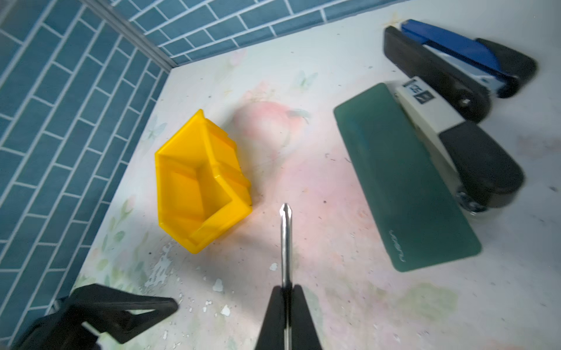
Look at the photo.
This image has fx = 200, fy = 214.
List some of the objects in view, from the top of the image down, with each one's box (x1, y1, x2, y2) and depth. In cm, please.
1. stapler: [384, 19, 537, 123], 20.2 cm
2. stapler: [395, 76, 524, 213], 14.7 cm
3. green rectangular case: [334, 83, 482, 272], 18.3 cm
4. yellow plastic bin: [155, 110, 252, 253], 38.4 cm

